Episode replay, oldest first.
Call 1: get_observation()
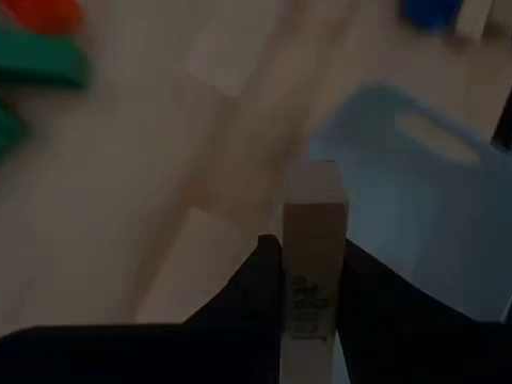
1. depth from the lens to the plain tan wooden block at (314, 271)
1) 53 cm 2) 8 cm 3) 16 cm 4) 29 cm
2
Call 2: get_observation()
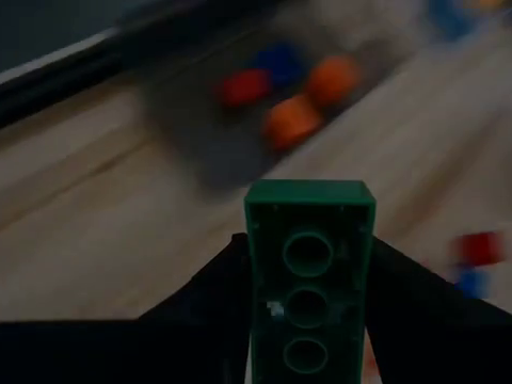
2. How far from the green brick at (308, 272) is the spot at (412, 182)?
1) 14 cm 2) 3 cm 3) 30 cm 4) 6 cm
3
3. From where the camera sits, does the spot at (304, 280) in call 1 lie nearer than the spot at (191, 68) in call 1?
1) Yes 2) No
1
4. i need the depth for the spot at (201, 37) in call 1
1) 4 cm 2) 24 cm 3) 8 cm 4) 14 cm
2
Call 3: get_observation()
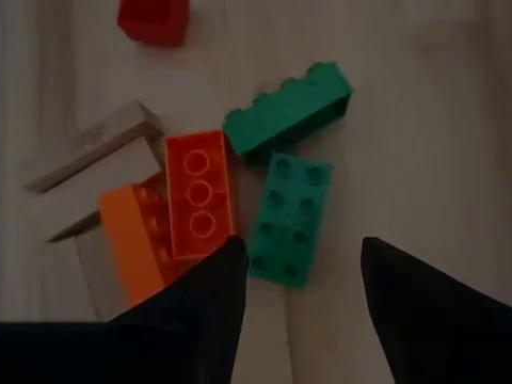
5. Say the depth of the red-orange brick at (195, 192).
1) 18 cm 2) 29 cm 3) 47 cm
1
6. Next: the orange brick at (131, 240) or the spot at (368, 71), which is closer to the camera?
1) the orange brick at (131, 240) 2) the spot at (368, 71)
1
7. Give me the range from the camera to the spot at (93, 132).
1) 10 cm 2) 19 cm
2
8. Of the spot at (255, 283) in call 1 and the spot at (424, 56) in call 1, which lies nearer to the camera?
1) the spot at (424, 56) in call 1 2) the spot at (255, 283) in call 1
2
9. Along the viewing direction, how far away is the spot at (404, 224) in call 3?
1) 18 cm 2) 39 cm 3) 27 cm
1
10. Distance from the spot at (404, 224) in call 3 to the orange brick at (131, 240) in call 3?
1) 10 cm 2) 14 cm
2
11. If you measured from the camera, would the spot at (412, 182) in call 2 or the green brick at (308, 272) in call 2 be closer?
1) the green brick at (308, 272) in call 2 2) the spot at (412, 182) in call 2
1
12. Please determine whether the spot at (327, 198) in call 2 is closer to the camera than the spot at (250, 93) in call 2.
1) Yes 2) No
1
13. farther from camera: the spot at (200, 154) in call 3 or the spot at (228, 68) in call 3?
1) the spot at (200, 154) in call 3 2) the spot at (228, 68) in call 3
2
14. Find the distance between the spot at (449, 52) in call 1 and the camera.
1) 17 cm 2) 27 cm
2
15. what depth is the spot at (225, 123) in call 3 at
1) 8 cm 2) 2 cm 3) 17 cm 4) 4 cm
3
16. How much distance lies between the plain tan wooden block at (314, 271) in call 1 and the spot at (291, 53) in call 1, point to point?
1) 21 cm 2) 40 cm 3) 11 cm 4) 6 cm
1
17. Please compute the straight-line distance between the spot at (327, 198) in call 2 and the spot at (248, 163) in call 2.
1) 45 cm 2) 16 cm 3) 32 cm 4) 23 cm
4
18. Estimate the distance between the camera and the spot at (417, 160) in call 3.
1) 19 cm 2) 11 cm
1
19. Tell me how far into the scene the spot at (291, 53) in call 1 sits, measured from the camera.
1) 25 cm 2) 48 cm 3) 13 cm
1
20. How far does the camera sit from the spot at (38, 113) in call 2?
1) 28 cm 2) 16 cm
1
